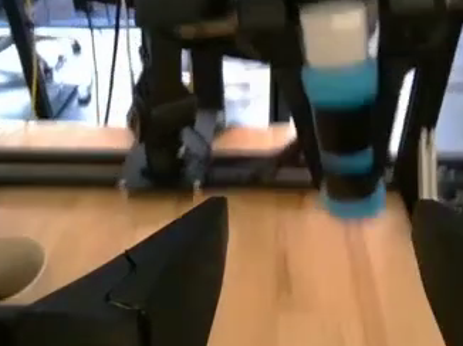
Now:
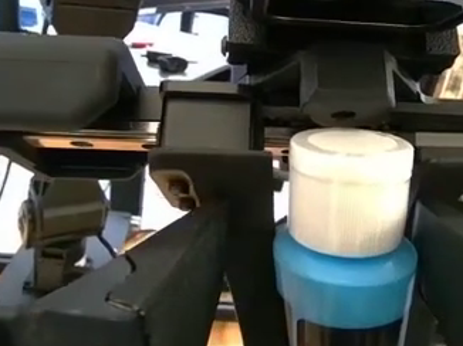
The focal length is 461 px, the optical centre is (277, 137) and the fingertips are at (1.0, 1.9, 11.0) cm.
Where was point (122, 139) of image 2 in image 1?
[221, 22]
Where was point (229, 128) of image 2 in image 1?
[273, 9]
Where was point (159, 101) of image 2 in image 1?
[236, 0]
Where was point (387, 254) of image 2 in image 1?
[358, 66]
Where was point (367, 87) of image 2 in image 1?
out of view
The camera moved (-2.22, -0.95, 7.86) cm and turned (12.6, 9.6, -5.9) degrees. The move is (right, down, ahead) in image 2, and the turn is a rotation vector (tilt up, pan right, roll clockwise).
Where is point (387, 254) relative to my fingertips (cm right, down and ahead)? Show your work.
Match in image 1: (358, 66)
Lens distortion: small
Without the rotation = (358, 66) rotated by (-12.6, -9.6, 5.9) degrees = (281, 173)
Parallax in x = 281 - 387 = -106 px
Pixels from centre = 281 - 277 = 4 px
Depth = (focal length × move right - pixels from centre × move ahead) / parallax = (461 × (-2.22) - 4 × 7.86) / (-106) = (-1023.42 - 31.44) / (-106) = -1054.86 / (-106) = 10.0 cm
Right of the camera = (x - centre x) × depth / focal length = (387 - 277) × 10.0 / 461 = 2.4 cm
Down from the camera = (y - centre y) × depth / focal length = (254 - 137) × 10.0 / 461 = 2.5 cm
Offset = (right, down, depth) - fingertips = (2.4, 2.5, 10.0) - (1.0, 1.9, 11.0) = (1.4, 0.6, -1.0) cm
If I closed now, would that point be between the fingertips? yes
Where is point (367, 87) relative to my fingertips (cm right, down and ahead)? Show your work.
Match in image 1: out of view, so can't triangulate
Estimated depth ≈ 10.5 cm
Right of the camera = (x - centre x) × depth / focal length = (367 - 277) × 10.5 / 461 = 2.0 cm
Down from the camera = (y - centre y) × depth / focal length = (87 - 137) × 10.5 / 461 = -1.1 cm
Offset = (right, down, depth) - fingertips = (2.0, -1.1, 10.5) - (1.0, 1.9, 11.0) = (1.0, -3.0, -0.5) cm
If I closed now, would that point be between the fingertips? no
